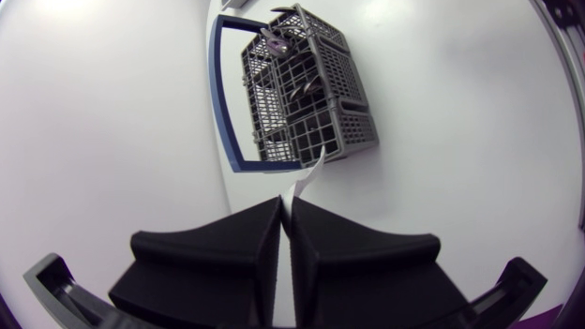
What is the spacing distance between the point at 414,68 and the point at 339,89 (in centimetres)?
12.3

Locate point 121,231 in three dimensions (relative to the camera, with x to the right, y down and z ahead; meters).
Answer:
(-0.468, 0.200, 0.425)

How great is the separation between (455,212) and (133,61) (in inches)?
35.98

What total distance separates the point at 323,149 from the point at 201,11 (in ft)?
3.128

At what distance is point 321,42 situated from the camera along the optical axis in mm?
246

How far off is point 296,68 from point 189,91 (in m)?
0.557

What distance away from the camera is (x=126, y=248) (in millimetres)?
422

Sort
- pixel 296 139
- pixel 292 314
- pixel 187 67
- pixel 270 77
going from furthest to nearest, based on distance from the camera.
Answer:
pixel 187 67 > pixel 292 314 > pixel 270 77 > pixel 296 139

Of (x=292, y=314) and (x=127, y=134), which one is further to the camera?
(x=292, y=314)

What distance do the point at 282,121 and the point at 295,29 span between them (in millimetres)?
129

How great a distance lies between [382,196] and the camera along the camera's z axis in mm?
316

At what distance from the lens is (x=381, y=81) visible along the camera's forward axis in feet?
0.948

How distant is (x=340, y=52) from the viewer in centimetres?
30.1

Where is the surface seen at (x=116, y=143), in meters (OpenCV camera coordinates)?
(-0.506, -0.048, 0.457)

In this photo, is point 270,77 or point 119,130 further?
point 119,130

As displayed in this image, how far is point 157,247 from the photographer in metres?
0.038

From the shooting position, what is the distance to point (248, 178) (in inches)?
22.51

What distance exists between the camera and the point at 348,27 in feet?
1.003

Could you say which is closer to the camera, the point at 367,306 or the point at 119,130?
the point at 367,306

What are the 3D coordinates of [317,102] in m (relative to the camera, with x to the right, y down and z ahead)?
(0.029, -0.071, 0.238)

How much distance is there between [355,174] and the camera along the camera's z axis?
34.6 centimetres

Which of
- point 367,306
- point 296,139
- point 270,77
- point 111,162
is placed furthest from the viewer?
point 111,162

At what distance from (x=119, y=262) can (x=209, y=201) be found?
36.1 cm
